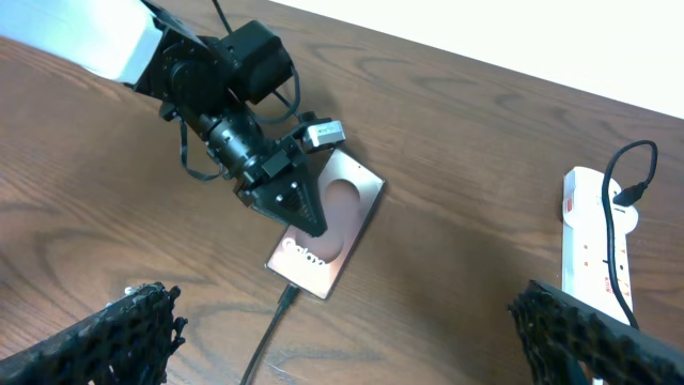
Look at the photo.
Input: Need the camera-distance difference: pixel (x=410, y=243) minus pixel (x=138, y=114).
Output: -10.3 cm
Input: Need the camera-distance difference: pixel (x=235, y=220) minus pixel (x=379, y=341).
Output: 7.2 cm
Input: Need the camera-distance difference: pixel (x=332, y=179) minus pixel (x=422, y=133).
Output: -7.4 cm
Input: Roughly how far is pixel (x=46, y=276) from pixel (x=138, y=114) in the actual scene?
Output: 25.4 cm
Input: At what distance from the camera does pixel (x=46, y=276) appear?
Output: 38.3 cm
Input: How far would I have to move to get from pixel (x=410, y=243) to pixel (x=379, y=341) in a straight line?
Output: 12.0 cm
